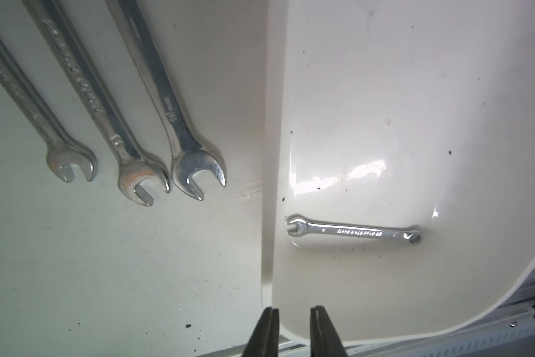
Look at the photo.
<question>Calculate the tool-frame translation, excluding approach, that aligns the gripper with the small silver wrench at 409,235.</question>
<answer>0.095 meters to the right; 0.026 meters down</answer>
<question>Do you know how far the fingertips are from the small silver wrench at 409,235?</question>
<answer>0.132 meters</answer>
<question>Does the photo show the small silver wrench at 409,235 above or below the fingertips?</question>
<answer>above</answer>
